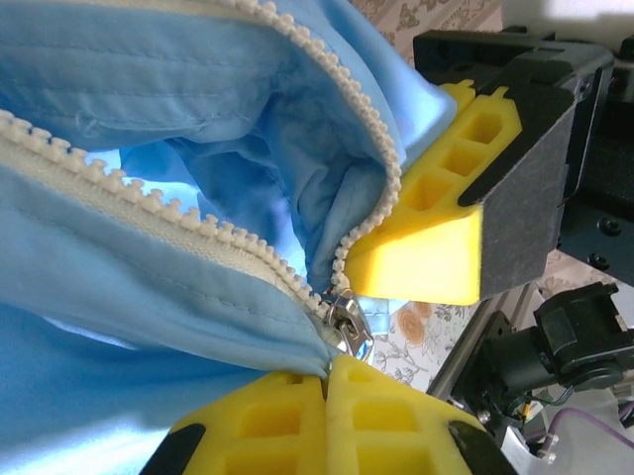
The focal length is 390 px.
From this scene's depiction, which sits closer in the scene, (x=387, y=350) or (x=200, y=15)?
(x=200, y=15)

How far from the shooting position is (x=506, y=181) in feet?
0.288

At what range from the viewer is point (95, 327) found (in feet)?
0.245

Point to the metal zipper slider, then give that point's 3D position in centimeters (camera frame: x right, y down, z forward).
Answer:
(349, 322), at (0.7, 2.1, 9.6)

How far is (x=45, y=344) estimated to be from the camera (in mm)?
86

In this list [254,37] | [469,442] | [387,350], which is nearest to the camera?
[469,442]

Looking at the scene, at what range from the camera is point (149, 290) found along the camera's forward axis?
0.074m

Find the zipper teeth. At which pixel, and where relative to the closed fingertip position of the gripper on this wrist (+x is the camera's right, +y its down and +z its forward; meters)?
[149,204], offset (-0.034, -0.041, -0.021)

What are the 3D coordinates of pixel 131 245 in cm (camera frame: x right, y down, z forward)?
(-3.6, 0.1, 7.2)

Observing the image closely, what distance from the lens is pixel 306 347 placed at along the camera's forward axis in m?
0.083

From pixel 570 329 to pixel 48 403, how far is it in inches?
16.20

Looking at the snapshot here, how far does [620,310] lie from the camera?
35.3cm

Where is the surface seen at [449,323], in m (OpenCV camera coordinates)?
(0.149, 0.098, 0.444)

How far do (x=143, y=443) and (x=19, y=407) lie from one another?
0.027 meters

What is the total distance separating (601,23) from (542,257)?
0.070 meters

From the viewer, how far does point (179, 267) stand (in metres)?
0.075

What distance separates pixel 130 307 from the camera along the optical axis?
72 millimetres

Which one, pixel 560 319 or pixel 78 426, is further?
pixel 560 319

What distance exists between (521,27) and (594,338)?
327 millimetres
